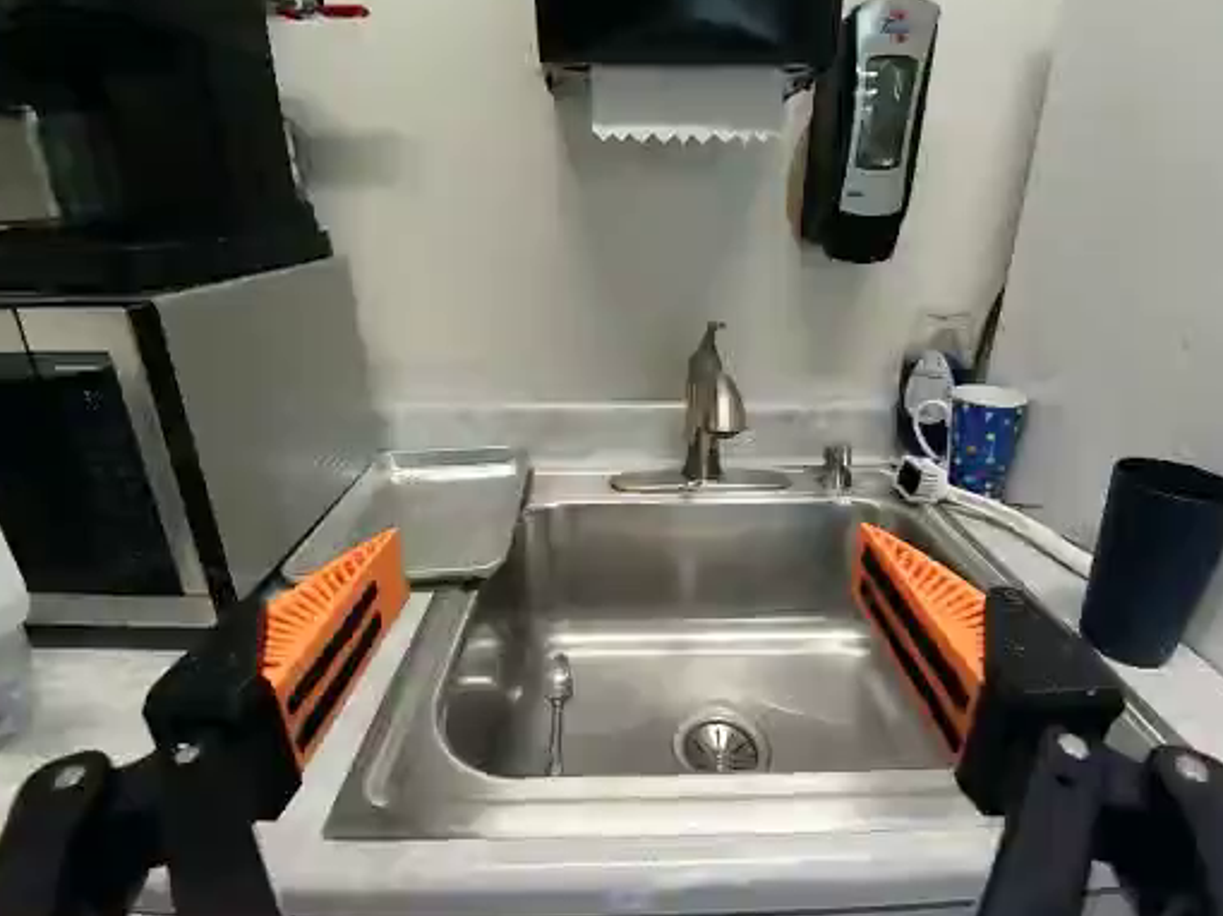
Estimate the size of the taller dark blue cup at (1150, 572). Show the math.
Actual size ≈ 18.3 cm
Endpoints: (1121, 661), (1186, 465)
Size in pixels = sqrt((1186 - 1121)^2 + (661 - 465)^2) = 206 px
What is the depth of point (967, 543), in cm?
68.5
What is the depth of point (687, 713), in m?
0.714
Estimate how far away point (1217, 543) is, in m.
0.443
